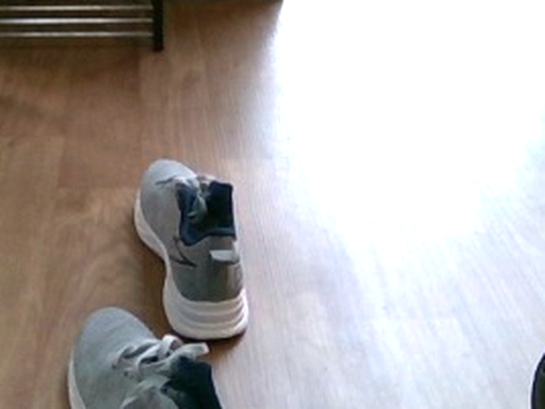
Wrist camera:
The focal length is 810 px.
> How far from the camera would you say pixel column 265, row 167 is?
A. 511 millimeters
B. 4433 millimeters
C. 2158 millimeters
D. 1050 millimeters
D. 1050 millimeters
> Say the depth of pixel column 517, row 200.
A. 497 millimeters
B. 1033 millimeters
B. 1033 millimeters
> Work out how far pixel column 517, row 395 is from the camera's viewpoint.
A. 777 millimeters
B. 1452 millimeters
A. 777 millimeters
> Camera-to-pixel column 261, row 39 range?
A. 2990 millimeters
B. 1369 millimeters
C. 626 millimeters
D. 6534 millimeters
B. 1369 millimeters
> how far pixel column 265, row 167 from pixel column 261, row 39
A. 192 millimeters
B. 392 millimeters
B. 392 millimeters
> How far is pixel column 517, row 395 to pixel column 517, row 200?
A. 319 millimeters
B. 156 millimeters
A. 319 millimeters
